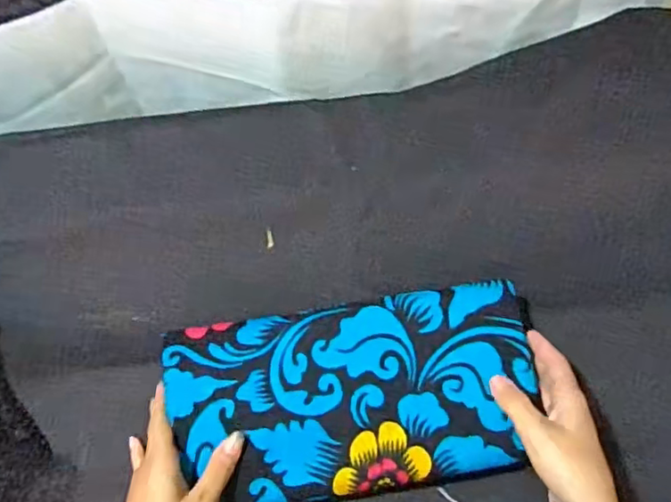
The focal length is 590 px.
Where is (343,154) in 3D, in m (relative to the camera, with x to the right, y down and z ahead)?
(0.009, -0.086, 0.575)

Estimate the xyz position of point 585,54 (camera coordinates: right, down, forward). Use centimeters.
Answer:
(26.5, -20.1, 65.3)

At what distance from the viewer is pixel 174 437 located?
0.427 meters

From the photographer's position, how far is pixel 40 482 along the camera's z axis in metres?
0.454

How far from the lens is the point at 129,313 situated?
0.541 meters

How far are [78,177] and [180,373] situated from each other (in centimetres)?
23.5

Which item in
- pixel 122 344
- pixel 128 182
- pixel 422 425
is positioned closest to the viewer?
pixel 422 425

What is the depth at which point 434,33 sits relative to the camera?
780 millimetres

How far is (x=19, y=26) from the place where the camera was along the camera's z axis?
751 mm

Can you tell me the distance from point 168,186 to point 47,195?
0.110 meters

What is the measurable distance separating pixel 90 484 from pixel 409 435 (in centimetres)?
26.2

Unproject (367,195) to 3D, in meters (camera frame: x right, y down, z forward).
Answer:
(0.031, -0.047, 0.561)

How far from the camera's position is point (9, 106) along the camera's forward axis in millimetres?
801

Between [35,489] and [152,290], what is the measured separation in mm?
191

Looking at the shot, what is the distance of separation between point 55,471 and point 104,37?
549 millimetres

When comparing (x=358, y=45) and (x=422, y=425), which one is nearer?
(x=422, y=425)

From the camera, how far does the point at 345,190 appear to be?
1.845 ft

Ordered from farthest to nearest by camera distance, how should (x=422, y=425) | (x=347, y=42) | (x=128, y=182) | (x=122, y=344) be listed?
(x=347, y=42), (x=128, y=182), (x=122, y=344), (x=422, y=425)

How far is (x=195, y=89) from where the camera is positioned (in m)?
0.858

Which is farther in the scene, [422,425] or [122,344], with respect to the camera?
[122,344]

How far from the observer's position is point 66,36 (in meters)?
0.780

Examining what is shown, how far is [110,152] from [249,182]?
131 millimetres
